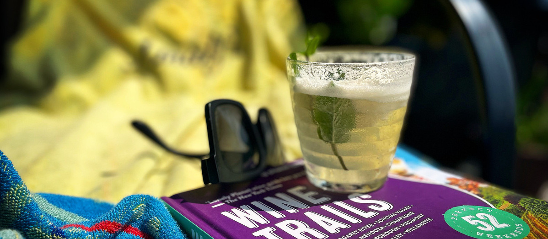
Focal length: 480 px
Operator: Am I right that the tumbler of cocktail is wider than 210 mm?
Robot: nope
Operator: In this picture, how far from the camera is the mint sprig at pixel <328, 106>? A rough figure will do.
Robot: 297 mm or so.
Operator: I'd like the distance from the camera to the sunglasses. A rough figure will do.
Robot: Approximately 345 mm.
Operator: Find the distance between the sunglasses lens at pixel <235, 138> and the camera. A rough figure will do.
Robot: Around 352 mm.
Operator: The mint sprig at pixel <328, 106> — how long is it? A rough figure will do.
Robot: I'd say 91 mm.
